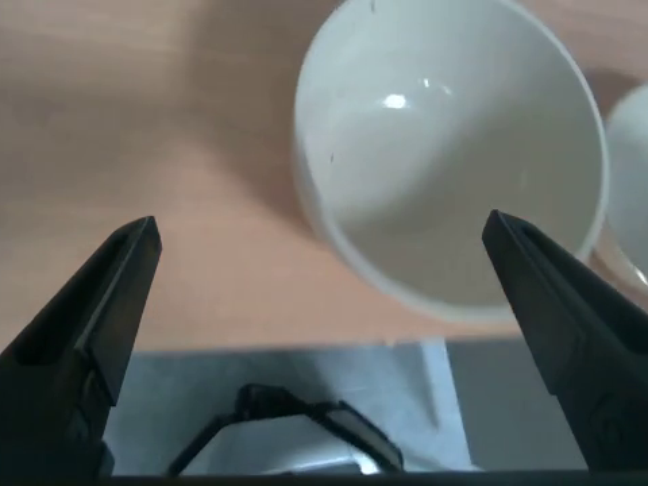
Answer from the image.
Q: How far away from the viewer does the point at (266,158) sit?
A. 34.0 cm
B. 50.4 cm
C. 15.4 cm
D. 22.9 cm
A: D.
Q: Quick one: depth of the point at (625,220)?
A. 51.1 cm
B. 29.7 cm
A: B.
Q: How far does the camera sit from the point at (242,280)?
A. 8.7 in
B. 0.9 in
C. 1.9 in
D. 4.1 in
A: A.
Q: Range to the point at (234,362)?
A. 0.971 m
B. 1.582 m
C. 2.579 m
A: A.
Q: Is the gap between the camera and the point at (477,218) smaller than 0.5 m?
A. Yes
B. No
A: A.
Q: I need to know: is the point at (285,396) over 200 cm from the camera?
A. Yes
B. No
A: B.
